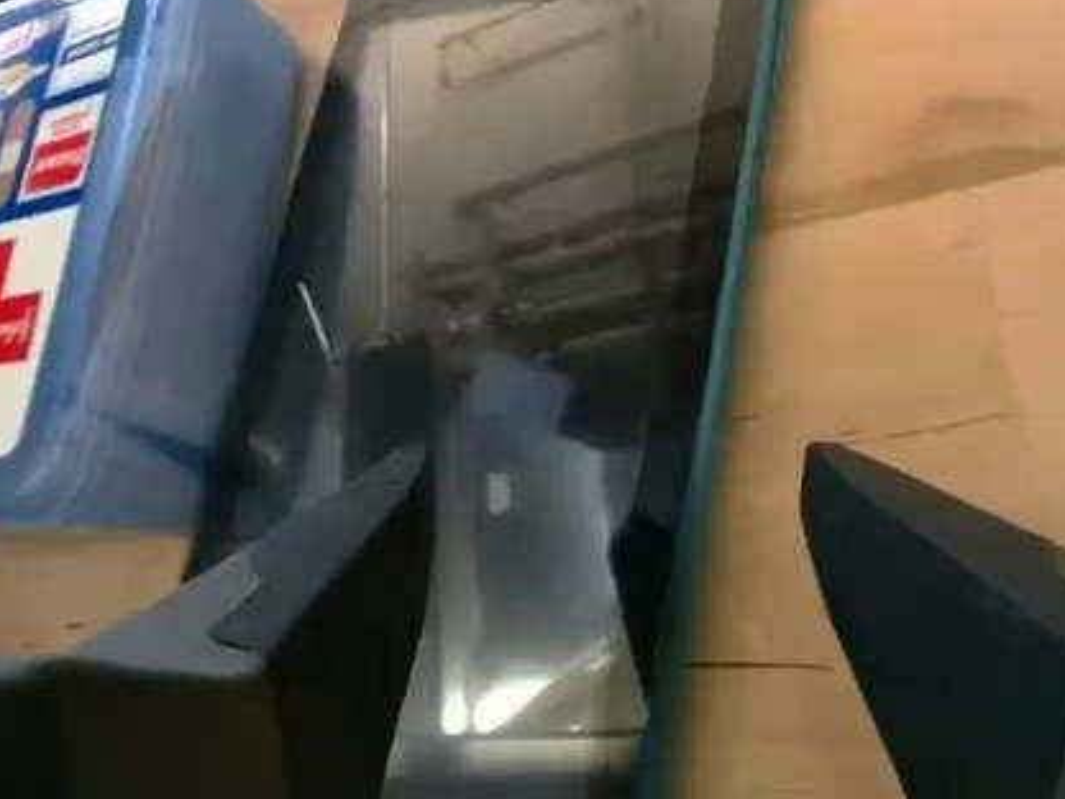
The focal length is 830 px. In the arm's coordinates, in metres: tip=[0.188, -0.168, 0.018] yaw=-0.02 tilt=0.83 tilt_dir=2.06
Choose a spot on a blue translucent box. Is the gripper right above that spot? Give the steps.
Blue translucent box: at (16, 295)
Where the gripper would land: (689, 506)
Error right in the picture ≈ -0.126 m
Error up in the picture ≈ 0.044 m
Picture right, in the arm's axes = (cos(yaw), sin(yaw)) = (cos(-0.02), sin(-0.02)) = (1.000, -0.020)
Picture up, in the arm's axes = (-sin(yaw), cos(yaw)) = (0.020, 1.000)
Move = error right * picture right + error up * picture up = -0.126 * (1.000, -0.020) + 0.044 * (0.020, 1.000) = (-0.125, 0.047) m
Goal = tip + move = (0.188, -0.168) + (-0.125, 0.047) = (0.063, -0.121) m
Length of the move = sqrt((-0.125)^2 + 0.047^2) = 0.134 m
Lined up (within 0.02 m)? 0.134 >= 0.02, so no
